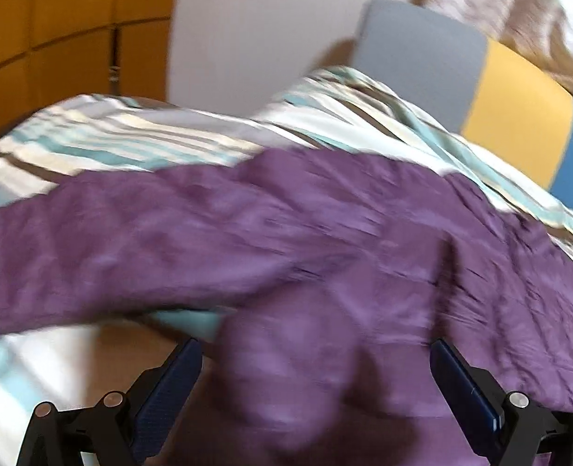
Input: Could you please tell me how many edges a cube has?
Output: A cube has twelve edges.
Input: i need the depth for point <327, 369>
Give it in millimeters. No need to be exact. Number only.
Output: 120
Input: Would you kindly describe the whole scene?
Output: A wrinkled purple garment is spread out over striped fabric in white, teal and tan. Two black gripper fingers reach in from the bottom of the view, and blurred brown, grey and yellow shapes appear in the background.
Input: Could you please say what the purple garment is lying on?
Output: The purple garment is lying on a striped fabric.
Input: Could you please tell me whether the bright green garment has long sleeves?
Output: The garment is actually purple, with long sleeves.
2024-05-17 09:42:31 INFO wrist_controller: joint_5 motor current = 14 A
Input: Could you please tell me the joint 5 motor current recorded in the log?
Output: 14 A
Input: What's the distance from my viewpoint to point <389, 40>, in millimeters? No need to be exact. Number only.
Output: 654
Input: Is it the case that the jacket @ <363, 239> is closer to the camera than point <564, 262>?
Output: Yep.
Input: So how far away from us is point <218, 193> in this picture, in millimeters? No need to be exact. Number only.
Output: 199
